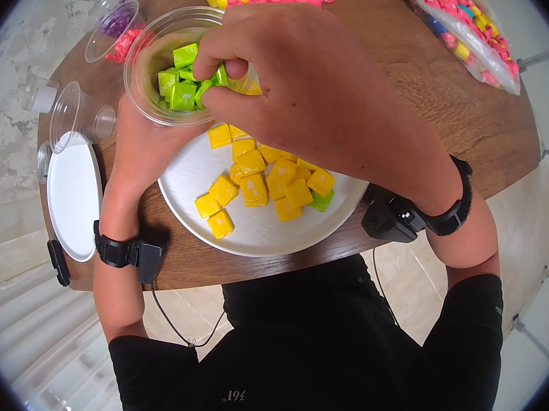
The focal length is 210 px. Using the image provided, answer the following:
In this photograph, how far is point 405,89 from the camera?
0.185 metres

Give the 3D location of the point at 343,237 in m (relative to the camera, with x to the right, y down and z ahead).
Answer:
(0.075, 0.036, 0.220)

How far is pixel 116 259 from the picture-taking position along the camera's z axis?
18.4cm

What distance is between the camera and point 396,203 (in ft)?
0.474

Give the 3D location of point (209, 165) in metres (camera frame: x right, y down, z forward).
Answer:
(-0.068, -0.041, 0.212)

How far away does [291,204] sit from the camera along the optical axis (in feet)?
0.641

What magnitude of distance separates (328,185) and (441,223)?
10.8 centimetres

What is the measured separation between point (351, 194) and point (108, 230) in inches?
10.16

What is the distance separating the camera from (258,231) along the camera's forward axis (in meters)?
0.214

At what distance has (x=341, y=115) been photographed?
7.8 cm

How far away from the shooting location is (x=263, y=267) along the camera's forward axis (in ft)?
0.764

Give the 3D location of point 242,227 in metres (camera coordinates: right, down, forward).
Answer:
(-0.033, 0.022, 0.216)

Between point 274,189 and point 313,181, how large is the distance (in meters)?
0.038

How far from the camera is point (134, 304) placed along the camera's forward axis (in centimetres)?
23.0

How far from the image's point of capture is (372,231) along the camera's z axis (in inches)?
6.12
